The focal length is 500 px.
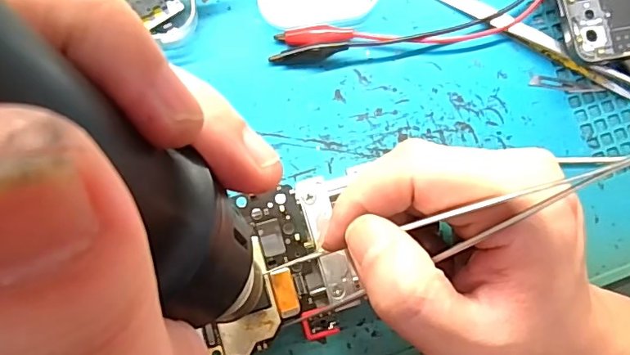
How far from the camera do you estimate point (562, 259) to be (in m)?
0.155

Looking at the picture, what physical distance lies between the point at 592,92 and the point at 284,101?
16.2 centimetres

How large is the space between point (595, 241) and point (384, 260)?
153 millimetres

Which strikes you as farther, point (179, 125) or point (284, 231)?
point (284, 231)

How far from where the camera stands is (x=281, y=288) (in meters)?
0.213

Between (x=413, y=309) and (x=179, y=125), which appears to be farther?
(x=413, y=309)

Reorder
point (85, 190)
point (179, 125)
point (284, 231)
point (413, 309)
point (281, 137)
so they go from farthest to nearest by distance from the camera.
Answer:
point (281, 137) > point (284, 231) > point (413, 309) > point (179, 125) > point (85, 190)

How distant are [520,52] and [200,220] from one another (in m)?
0.227

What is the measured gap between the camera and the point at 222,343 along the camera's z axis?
20.7 centimetres

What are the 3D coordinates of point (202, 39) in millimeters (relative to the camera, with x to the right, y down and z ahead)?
(-57, -70, 255)

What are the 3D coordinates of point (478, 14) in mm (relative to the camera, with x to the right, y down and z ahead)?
(85, -85, 263)

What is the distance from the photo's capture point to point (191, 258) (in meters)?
0.091

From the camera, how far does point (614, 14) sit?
10.05 inches

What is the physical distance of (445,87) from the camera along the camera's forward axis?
10.24 inches

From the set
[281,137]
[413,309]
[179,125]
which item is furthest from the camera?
[281,137]

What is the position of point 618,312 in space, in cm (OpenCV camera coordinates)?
(12.3, 5.5, 20.4)

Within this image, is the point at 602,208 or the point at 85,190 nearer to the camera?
the point at 85,190

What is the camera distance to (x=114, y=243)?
0.051 m

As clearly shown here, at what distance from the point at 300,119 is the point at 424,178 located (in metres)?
0.108

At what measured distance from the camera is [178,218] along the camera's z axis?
8.8 cm

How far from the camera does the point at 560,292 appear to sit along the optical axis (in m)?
0.159
